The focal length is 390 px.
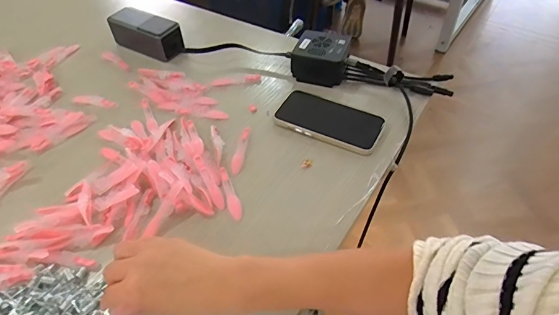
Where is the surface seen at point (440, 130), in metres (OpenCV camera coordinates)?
(0.619, -0.104, 1.521)

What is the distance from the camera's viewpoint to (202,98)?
23.12 inches

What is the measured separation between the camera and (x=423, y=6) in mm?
2167

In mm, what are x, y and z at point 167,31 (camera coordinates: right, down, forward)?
(-183, -204, 642)

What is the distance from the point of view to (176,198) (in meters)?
0.455

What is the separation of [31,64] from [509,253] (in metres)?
0.730

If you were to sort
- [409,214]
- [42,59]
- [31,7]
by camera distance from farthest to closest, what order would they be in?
[409,214]
[31,7]
[42,59]

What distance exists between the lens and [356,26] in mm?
1855

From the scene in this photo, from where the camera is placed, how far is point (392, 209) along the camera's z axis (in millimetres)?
1308

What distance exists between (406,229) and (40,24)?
119.7cm

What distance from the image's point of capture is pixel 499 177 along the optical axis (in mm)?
1425

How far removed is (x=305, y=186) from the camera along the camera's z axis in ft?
1.587

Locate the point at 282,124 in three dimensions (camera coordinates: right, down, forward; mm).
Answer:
(5, -45, 539)

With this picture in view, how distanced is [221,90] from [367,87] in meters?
0.220

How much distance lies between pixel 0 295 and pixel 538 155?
1.641 metres

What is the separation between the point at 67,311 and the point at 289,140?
0.315 meters

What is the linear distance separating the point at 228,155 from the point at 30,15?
824 mm

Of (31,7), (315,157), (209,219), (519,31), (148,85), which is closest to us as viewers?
(209,219)

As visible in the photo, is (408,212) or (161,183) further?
(408,212)

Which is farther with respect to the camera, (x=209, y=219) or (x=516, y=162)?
(x=516, y=162)

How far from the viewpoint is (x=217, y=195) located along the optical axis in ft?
1.540

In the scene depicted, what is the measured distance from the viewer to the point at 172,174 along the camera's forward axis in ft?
1.546

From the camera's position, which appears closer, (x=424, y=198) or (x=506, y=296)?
(x=506, y=296)
